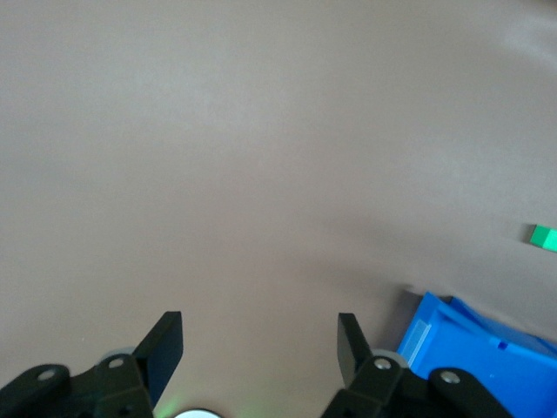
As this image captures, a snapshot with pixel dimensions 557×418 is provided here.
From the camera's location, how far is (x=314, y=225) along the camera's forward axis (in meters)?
0.622

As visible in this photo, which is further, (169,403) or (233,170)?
(169,403)

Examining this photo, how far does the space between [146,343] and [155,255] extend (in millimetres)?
558

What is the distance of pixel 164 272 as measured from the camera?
0.651 meters

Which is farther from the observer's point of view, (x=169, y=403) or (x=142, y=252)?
(x=169, y=403)

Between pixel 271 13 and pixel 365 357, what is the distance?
591 millimetres

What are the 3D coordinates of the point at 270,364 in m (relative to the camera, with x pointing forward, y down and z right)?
(0.671, 0.303, -0.022)

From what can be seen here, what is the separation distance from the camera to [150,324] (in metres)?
0.670

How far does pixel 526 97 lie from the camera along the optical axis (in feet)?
1.851

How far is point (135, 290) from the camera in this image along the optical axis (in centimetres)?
66.0

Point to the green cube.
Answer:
[545,236]

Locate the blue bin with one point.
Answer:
(487, 347)

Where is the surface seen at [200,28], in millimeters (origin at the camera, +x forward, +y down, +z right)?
(574, -316, -138)

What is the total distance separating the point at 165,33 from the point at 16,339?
678 millimetres

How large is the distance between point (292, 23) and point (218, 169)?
0.279 m

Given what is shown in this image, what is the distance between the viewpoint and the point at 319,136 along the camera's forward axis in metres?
0.596

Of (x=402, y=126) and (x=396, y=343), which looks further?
(x=396, y=343)

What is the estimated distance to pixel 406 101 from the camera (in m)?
0.577

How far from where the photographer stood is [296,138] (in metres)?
0.599
